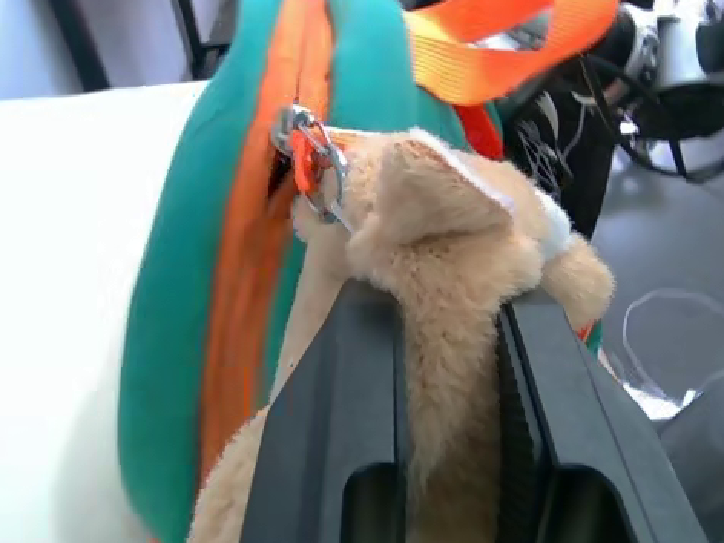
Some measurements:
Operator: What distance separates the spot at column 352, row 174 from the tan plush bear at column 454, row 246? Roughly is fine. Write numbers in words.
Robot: Two centimetres
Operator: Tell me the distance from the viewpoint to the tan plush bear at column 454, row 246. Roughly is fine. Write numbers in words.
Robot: Eight centimetres
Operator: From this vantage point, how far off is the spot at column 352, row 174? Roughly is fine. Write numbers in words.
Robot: Nine centimetres
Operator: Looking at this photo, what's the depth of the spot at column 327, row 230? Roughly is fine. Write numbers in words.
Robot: Nine centimetres
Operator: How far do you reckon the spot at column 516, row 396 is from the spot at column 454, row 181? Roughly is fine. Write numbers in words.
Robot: Three centimetres
